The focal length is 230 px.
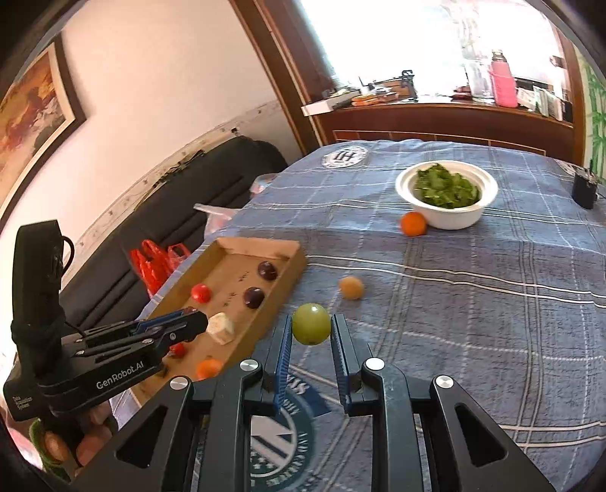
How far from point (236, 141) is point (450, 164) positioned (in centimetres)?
122.9

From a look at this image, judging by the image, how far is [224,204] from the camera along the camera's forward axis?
1182 mm

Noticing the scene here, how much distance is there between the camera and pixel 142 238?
98.6 centimetres

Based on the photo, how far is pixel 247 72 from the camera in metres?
1.19

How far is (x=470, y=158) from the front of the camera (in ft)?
1.23

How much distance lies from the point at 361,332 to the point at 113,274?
1.30 m

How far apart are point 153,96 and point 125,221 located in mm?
813

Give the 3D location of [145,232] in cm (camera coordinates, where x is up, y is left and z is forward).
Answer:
(14.3, 85.2, 99.4)

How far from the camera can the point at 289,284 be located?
296 mm

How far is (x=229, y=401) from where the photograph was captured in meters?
0.06

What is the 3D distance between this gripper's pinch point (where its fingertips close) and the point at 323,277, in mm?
174

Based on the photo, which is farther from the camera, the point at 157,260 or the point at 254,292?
the point at 157,260

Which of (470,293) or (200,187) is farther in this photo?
(200,187)

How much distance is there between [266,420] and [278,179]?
1.853 ft

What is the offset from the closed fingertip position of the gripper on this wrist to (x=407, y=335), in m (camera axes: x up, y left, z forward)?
(-0.036, -0.094, 0.073)

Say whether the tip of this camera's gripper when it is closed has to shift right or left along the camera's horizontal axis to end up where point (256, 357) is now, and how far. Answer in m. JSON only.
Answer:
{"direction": "left", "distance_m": 0.022}

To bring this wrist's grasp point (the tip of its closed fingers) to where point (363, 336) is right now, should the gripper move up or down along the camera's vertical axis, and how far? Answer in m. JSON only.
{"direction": "down", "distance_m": 0.040}

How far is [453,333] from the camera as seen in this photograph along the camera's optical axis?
183 millimetres

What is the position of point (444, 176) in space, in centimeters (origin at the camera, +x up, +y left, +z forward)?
(11.7, -18.7, 27.0)

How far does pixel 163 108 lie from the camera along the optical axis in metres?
1.00

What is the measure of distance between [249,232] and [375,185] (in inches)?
10.19

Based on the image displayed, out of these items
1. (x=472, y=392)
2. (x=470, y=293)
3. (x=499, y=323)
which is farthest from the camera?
(x=470, y=293)

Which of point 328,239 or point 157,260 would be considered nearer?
point 328,239

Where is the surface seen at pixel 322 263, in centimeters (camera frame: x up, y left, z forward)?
(-0.5, -1.9, 32.1)

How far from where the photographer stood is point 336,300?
26.8 centimetres

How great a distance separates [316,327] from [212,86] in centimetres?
167.0

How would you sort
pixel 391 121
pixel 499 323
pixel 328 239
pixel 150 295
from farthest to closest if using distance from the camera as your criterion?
pixel 150 295, pixel 391 121, pixel 328 239, pixel 499 323
